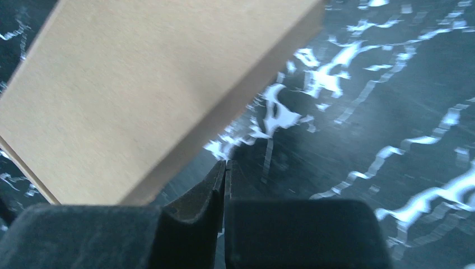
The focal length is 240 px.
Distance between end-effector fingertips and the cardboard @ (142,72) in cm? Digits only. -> 7.0
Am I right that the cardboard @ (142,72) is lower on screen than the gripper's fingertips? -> no
